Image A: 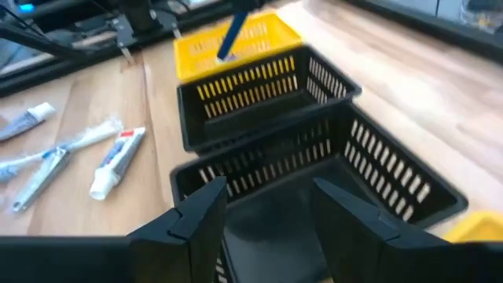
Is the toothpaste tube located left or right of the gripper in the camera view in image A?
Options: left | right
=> left
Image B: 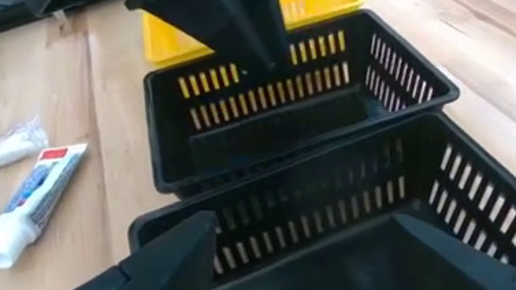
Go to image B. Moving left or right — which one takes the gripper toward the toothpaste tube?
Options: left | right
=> left
